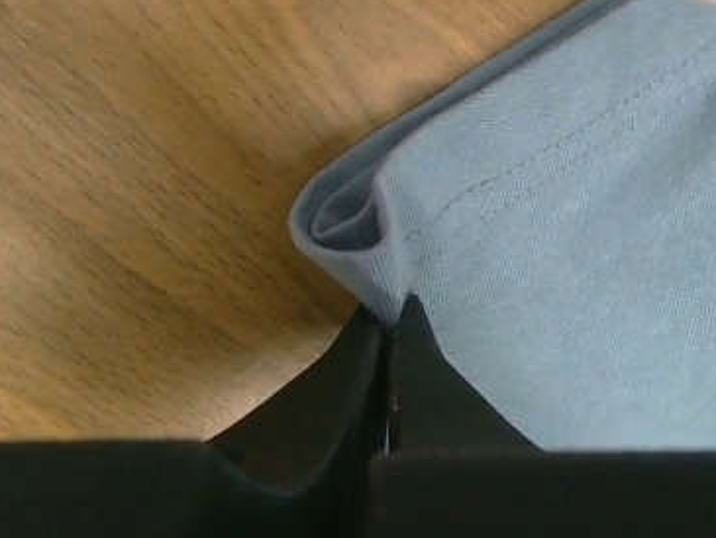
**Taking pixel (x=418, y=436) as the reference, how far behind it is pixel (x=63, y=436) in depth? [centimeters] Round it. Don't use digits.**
Seven centimetres

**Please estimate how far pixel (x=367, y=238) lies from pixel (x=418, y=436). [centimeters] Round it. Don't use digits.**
Seven centimetres

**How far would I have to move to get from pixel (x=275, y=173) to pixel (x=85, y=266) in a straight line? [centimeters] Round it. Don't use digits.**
Four centimetres

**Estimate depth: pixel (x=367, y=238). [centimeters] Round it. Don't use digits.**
Fifteen centimetres

